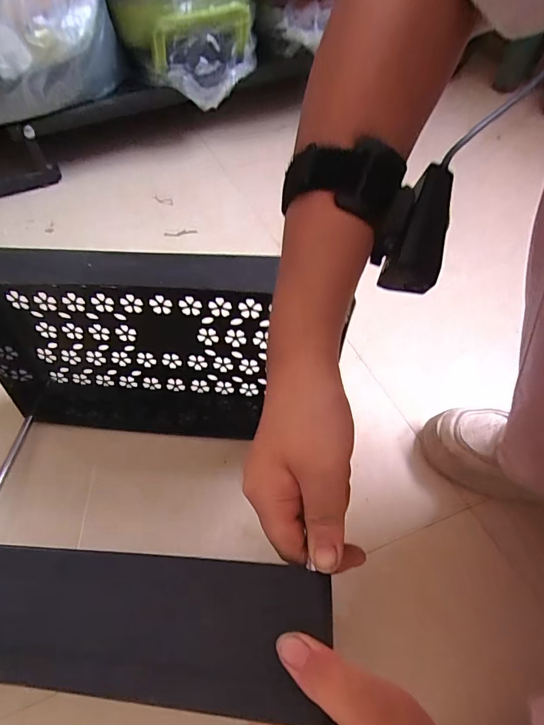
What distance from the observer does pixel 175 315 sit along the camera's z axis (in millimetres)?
482

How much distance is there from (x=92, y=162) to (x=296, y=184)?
2.844 feet

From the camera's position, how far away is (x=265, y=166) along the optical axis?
0.997 meters

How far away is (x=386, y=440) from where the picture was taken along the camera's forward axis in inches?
21.46

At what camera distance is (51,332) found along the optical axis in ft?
1.653

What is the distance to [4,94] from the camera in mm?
752

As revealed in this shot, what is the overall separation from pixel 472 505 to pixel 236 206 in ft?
2.606

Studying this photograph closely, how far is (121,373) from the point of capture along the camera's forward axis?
0.551 metres

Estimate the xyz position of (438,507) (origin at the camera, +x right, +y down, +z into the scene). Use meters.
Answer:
(0.196, 0.180, 0.501)

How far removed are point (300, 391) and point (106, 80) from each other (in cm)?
90.8

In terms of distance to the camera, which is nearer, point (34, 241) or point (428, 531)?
point (428, 531)

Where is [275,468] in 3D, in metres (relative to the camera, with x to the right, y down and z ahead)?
(0.001, 0.057, 0.211)

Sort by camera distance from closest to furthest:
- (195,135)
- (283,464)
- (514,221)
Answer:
(283,464) → (514,221) → (195,135)

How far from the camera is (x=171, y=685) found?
0.571ft

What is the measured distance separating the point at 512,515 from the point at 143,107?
98.4cm

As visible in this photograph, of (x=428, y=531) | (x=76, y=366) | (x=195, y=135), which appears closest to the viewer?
(x=428, y=531)

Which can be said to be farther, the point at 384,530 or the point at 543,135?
the point at 543,135

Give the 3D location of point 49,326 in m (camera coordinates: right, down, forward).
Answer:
(-0.277, -0.039, 0.497)

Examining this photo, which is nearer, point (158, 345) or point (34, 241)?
point (158, 345)

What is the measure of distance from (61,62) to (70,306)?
1.923 feet

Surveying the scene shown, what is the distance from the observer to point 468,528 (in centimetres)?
49.4

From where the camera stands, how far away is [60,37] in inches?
29.76

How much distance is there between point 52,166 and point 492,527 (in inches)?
40.26
